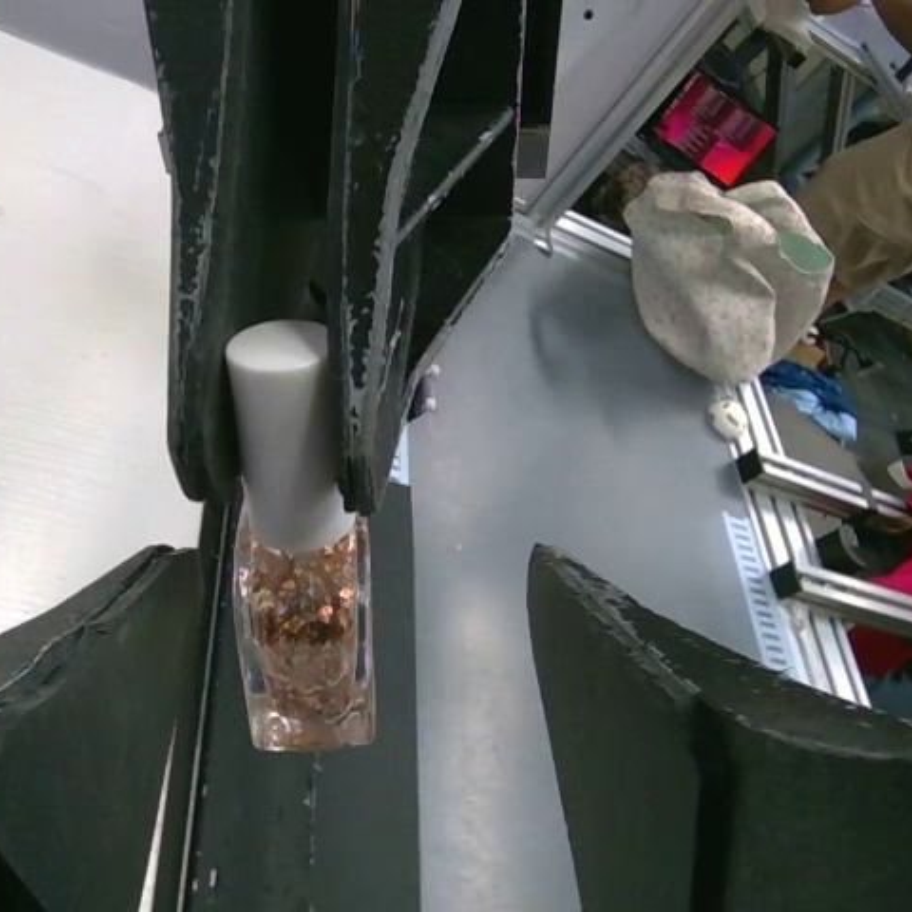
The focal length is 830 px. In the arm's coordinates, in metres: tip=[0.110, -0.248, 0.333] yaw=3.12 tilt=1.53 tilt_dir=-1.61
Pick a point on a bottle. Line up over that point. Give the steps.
Bottle: pixel (303, 565)
Where the gripper would land: (53, 875)
Error right in the image ≈ -0.018 m (measured in the arm's xy plane; from this camera angle, the point appears right of the landing spot)
Error up in the image ≈ -0.013 m (measured in the arm's xy plane; from this camera angle, the point appears above the landing spot)
Image right, in the arm's axes = (cos(yaw), sin(yaw)) = (cos(3.12), sin(3.12)) = (-1.000, 0.022)
Image up, in the arm's axes = (-sin(yaw), cos(yaw)) = (-0.022, -1.000)
Move = error right * image right + error up * image up = -0.018 * (-1.000, 0.022) + (-0.013) * (-0.022, -1.000) = (0.018, 0.013) m
Goal = tip + move = (0.110, -0.248) + (0.018, 0.013) = (0.128, -0.235) m
Distance to move = sqrt(0.018^2 + 0.013^2) = 0.022 m
Lined up before moving (within 0.02 m)? 0.022 >= 0.02, so no
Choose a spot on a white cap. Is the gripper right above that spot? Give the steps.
White cap: pixel (280, 371)
Where the gripper would land: (53, 875)
Error right in the image ≈ -0.031 m (measured in the arm's xy plane; from this camera angle, the point appears right of the landing spot)
Error up in the image ≈ 0.000 m
Image right, in the arm's axes = (cos(yaw), sin(yaw)) = (cos(3.12), sin(3.12)) = (-1.000, 0.022)
Image up, in the arm's axes = (-sin(yaw), cos(yaw)) = (-0.022, -1.000)
Move = error right * image right + error up * image up = -0.031 * (-1.000, 0.022) + 0.000 * (-0.022, -1.000) = (0.031, -0.001) m
Goal = tip + move = (0.110, -0.248) + (0.031, -0.001) = (0.141, -0.249) m
Distance to move = sqrt(0.031^2 + (-0.001)^2) = 0.031 m
Lined up (within 0.02 m)? 0.031 >= 0.02, so no
